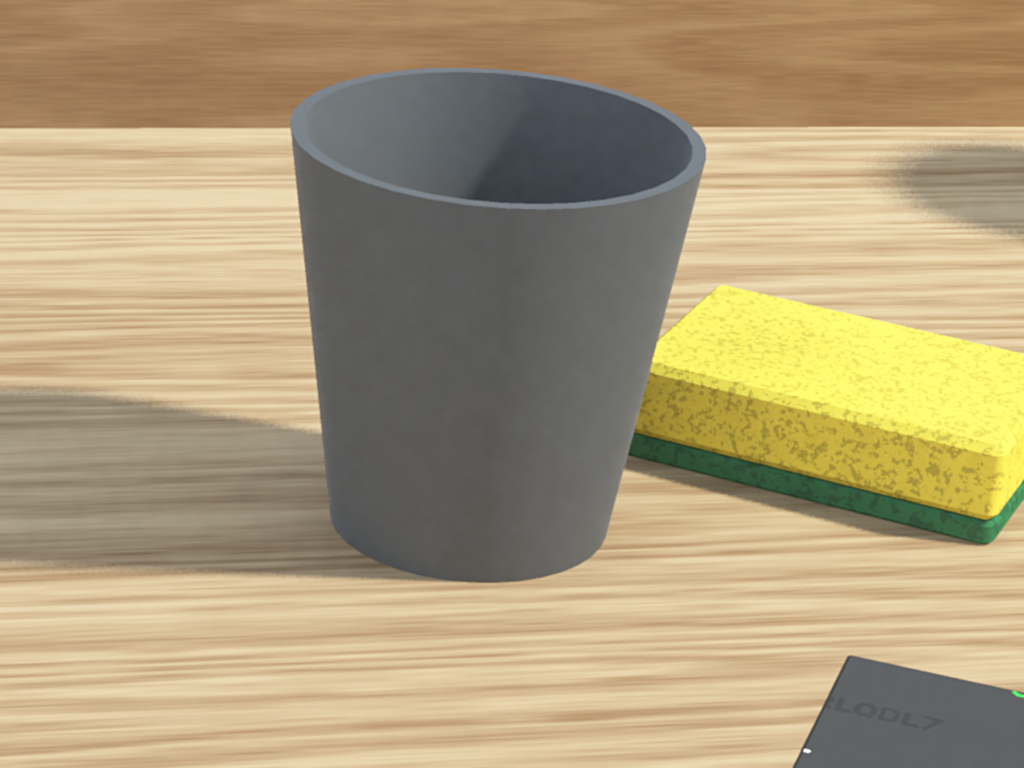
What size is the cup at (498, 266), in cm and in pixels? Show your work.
Physical size ≈ 12.0 cm
Opposite edges: (498, 69), (498, 582)
Size in the image = 582 - 69 = 513 px
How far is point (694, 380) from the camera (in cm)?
76.4
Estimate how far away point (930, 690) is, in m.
0.59
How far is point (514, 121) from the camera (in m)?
0.74
